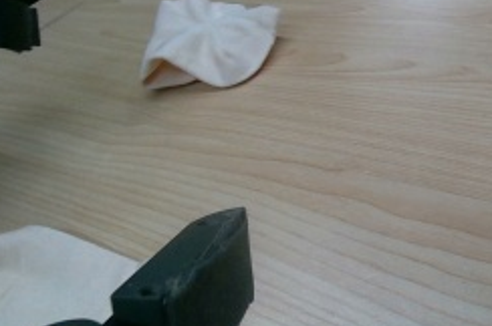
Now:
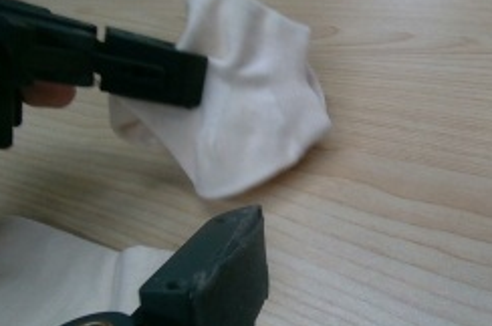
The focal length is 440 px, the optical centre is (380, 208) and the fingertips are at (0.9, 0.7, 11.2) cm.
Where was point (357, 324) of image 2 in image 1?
out of view
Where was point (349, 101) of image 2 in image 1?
[354, 125]
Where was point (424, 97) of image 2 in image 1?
[423, 122]
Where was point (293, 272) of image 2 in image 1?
[297, 284]
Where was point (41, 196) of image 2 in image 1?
[66, 207]
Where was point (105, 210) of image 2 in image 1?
[125, 222]
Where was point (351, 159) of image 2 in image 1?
[354, 180]
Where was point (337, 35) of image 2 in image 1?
[345, 61]
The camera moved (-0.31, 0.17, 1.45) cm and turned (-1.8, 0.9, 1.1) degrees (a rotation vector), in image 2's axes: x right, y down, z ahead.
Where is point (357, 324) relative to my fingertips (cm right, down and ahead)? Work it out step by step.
In image 1: out of view, so can't triangulate
Depth ≈ 15.4 cm
Right of the camera = (x − centre x) × depth / focal length = (357 − 380) × 15.4 / 440 = -0.8 cm
Down from the camera = (y − centre y) × depth / focal length = (324 − 208) × 15.4 / 440 = 4.1 cm
From the fingertips = (right, down, depth) − fingertips = (-0.8, 4.1, 15.4) − (0.9, 0.7, 11.2) = (-1.7, 3.4, 4.2) cm
Would closing now pinch that exact spot? no
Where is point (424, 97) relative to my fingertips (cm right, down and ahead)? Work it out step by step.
In image 1: (423, 122)
Lens distortion: small, but the parallax is too slight for a reliable depth
Depth ≈ 22.0 cm
Right of the camera = (x − centre x) × depth / focal length = (424 − 380) × 22.0 / 440 = 2.2 cm
Down from the camera = (y − centre y) × depth / focal length = (97 − 208) × 22.0 / 440 = -5.5 cm
From the fingertips = (right, down, depth) − fingertips = (2.2, -5.5, 22.0) − (0.9, 0.7, 11.2) = (1.3, -6.2, 10.8) cm
Would closing now pinch that exact spot? no
